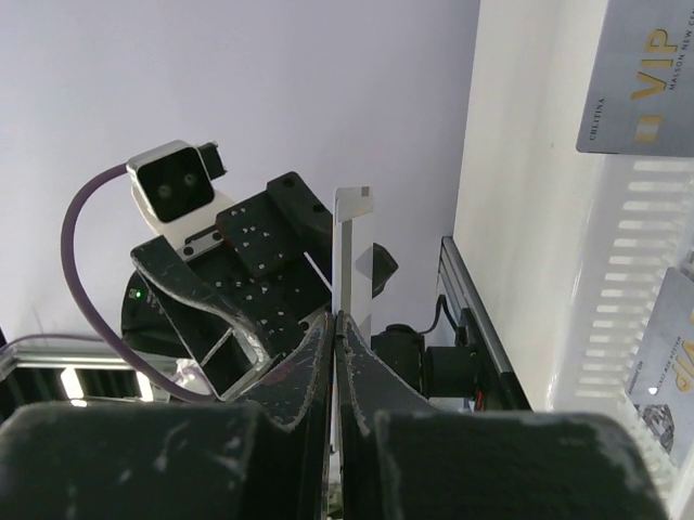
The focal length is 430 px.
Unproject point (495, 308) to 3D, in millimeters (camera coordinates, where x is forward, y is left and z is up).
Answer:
(488, -170, -51)

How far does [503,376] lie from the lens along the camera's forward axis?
1.452 feet

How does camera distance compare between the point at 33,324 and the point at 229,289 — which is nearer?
the point at 229,289

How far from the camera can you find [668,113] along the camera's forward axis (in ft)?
0.60

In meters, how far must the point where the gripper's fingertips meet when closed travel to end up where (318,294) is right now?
0.13

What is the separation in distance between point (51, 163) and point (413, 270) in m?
0.67

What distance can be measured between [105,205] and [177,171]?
58.8cm

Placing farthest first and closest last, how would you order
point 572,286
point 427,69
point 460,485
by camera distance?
point 427,69 > point 572,286 > point 460,485

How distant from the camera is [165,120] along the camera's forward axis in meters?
0.69

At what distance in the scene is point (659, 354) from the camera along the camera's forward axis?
21.4 centimetres

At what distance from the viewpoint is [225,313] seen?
20.1 centimetres

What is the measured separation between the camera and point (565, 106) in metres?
0.32

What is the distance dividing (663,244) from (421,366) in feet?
1.08

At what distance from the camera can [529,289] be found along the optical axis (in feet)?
1.27

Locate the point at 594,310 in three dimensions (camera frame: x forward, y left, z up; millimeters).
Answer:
(230, -135, -26)

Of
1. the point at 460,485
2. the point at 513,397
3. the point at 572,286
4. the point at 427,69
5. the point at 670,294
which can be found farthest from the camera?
the point at 427,69

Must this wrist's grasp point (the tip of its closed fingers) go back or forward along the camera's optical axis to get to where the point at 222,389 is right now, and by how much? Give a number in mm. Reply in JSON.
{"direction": "forward", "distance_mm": 85}

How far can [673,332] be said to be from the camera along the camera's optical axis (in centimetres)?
20.3

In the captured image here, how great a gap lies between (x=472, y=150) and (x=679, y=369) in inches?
17.28

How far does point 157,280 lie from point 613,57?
243 millimetres

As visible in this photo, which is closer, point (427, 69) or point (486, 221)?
point (486, 221)

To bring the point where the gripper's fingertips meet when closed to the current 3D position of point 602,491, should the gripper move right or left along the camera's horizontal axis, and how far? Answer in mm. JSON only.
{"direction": "right", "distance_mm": 22}

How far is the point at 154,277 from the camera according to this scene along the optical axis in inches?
9.12

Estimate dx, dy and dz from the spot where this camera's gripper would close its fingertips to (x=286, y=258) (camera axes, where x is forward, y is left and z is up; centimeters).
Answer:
(12.1, 3.4, 2.3)

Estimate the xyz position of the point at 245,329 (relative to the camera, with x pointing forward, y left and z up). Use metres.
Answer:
(0.195, 0.046, -0.030)

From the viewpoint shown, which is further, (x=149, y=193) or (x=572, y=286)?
(x=149, y=193)

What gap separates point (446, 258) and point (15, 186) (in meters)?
0.77
